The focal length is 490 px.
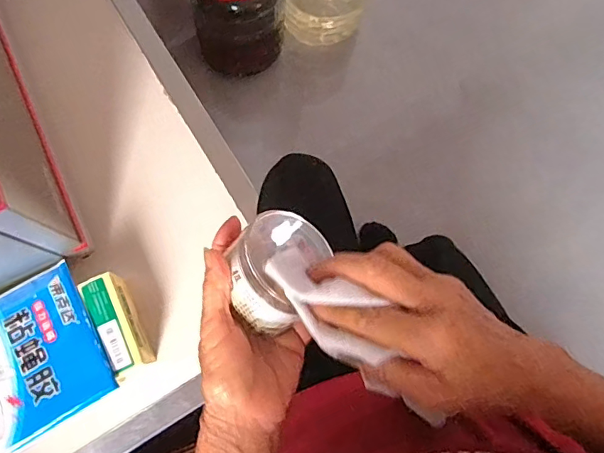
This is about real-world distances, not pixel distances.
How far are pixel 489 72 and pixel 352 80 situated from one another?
0.347 m

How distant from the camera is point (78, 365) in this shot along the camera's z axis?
483mm

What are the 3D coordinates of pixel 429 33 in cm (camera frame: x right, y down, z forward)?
(32.6, -50.8, 127.8)

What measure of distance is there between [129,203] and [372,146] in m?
0.868

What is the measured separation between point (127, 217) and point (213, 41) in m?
0.677

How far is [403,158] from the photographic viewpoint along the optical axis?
1.344 meters

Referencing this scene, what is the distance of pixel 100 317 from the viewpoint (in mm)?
500

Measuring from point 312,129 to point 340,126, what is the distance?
0.078 metres

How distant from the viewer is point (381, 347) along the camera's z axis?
297mm

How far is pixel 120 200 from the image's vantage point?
1.970 ft

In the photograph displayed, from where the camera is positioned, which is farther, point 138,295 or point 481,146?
point 481,146

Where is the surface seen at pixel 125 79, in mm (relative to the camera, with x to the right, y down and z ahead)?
(-245, -204, 636)

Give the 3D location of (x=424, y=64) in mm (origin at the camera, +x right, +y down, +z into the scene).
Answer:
(315, -430, 1295)

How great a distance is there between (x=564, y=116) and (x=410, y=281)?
1.219 meters

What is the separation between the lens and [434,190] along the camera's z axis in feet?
4.404

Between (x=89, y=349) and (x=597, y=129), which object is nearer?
(x=89, y=349)

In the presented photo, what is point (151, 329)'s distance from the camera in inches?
22.16

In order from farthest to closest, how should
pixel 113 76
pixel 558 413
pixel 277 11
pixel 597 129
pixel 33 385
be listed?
pixel 597 129
pixel 277 11
pixel 113 76
pixel 33 385
pixel 558 413

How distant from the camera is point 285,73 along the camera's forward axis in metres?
1.267

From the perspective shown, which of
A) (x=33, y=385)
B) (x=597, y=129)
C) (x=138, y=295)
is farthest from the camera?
(x=597, y=129)

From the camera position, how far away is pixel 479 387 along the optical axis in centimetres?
29.1

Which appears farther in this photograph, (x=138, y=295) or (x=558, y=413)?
(x=138, y=295)

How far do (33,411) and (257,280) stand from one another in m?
0.307
